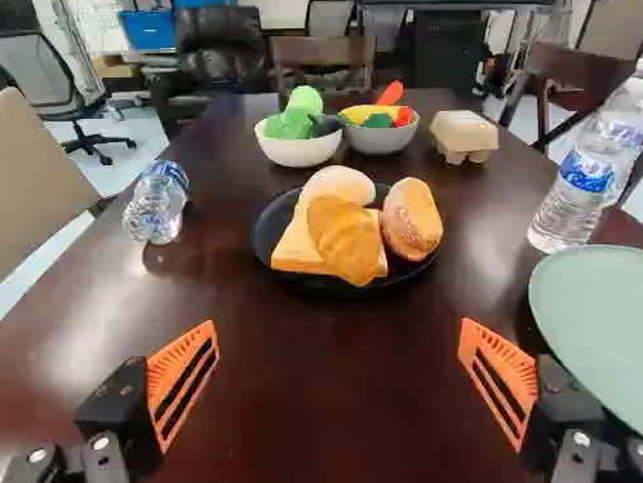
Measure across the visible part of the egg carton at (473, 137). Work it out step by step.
Actual size ≈ 11.6 cm
Edge pixels: (433, 137), (497, 137)
Size in the image = 497 - 433 = 64 px
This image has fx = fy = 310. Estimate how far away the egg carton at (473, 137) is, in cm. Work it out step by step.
Distance = focal length * actual size / size in the image = 310 * 11.6 / 64 = 56.2 cm
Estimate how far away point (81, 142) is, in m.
2.469
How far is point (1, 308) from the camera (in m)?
1.200
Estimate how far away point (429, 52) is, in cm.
284.5
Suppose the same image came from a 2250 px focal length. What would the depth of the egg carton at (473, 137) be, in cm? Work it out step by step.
Distance = focal length * actual size / size in the image = 2250 * 11.6 / 64 = 407.8 cm
